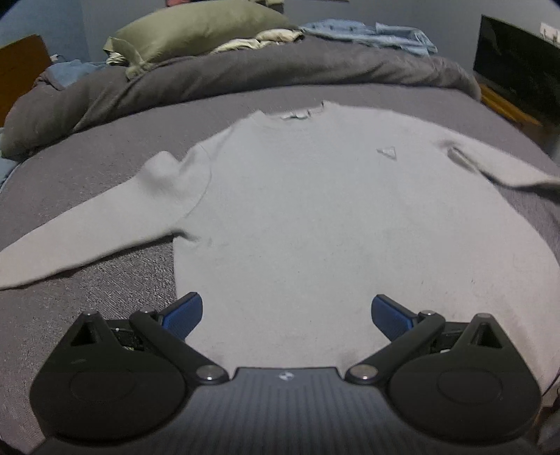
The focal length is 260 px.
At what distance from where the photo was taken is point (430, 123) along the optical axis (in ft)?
1.759

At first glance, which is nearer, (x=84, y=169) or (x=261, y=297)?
(x=261, y=297)

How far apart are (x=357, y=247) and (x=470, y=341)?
0.245 m

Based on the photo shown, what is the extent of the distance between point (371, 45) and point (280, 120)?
0.770 metres

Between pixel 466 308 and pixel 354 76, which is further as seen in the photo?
pixel 354 76

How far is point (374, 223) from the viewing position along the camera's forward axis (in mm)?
338

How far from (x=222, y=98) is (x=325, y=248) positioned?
1.982ft

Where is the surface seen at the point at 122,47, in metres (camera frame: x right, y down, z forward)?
(-0.635, -0.735, 0.665)

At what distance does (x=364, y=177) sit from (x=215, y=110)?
45.4 centimetres

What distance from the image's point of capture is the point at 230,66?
647 millimetres

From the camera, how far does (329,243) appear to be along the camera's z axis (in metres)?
0.320

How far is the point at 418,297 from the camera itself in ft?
0.851

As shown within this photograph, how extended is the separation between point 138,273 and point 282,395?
0.319 meters

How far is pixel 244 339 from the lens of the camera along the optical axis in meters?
0.244

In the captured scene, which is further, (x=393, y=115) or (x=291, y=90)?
(x=291, y=90)

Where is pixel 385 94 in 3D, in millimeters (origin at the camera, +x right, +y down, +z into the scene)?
(304, -438, 678)

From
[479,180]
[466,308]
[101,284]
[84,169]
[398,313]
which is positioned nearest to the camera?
[398,313]

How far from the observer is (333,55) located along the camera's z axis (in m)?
0.695

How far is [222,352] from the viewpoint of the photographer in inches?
9.26

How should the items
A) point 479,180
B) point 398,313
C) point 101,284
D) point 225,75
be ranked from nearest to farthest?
point 398,313, point 101,284, point 479,180, point 225,75

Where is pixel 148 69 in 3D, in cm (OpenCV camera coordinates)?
(-44.3, -54.1, 63.0)

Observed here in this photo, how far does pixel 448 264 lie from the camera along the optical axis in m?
0.284

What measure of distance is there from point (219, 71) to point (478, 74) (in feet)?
5.989
